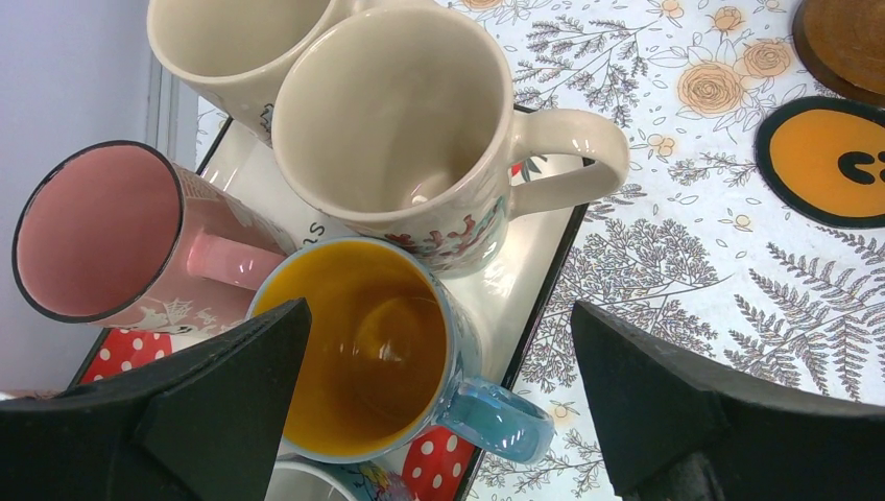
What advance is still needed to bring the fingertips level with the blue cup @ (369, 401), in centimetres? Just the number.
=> 2.2
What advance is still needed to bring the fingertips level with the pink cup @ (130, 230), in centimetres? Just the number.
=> 8.0
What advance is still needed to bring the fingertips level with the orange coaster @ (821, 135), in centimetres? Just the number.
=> 14.8
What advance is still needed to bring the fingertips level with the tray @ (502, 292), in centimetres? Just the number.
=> 7.8
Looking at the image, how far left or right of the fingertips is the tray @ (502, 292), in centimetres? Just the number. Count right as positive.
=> 3.8
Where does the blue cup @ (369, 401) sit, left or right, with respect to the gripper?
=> left
